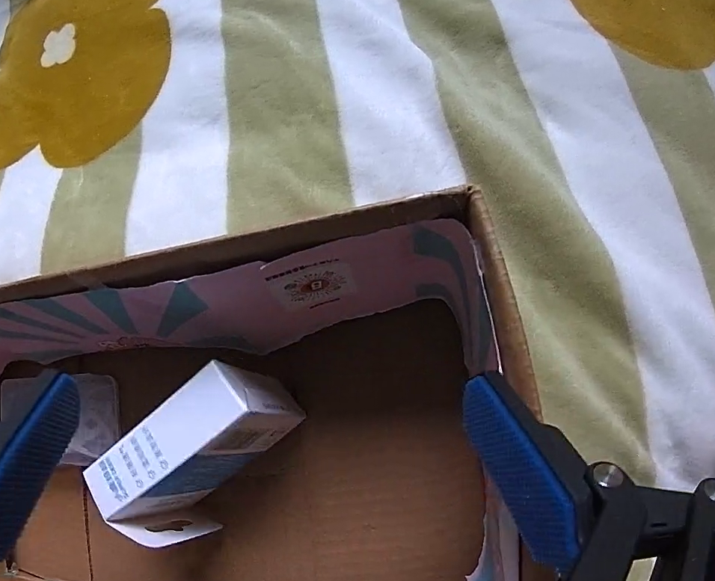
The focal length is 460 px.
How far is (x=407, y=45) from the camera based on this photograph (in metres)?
0.274

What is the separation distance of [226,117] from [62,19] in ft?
0.781

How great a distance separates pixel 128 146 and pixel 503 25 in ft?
0.923

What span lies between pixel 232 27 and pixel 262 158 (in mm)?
118

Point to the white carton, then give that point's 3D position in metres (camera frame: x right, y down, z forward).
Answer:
(191, 443), at (-0.060, 0.059, 0.158)

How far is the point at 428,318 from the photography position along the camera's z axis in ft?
0.706

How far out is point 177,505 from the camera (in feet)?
0.628

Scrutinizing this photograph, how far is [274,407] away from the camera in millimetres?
182

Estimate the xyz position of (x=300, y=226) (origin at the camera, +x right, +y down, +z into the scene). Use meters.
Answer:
(-0.017, -0.019, 0.137)

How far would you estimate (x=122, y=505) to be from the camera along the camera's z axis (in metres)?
0.155

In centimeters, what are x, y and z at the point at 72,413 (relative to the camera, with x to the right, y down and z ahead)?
(-6.9, 3.3, 9.5)

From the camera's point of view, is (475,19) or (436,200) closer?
(436,200)

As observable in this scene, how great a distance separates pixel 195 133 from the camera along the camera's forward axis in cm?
27.1

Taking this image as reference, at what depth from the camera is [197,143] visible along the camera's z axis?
26.9cm

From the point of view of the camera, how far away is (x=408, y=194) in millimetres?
248

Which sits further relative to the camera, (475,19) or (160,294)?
(475,19)

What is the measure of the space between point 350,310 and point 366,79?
0.153 m

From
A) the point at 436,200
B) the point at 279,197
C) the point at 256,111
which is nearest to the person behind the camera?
the point at 436,200
